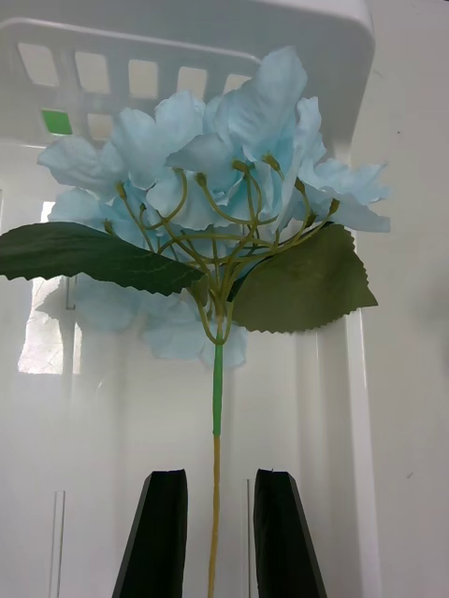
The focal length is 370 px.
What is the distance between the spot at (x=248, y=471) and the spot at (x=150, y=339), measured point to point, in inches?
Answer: Around 4.1 inches.
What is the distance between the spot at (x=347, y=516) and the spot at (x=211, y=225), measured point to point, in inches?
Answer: Around 7.4 inches.
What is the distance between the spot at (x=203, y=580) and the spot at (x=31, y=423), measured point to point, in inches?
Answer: Around 5.4 inches.
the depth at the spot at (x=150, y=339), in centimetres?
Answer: Depth: 23.1 centimetres.
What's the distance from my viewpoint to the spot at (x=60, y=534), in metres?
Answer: Its depth is about 0.202 metres.
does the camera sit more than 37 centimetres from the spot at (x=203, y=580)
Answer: No
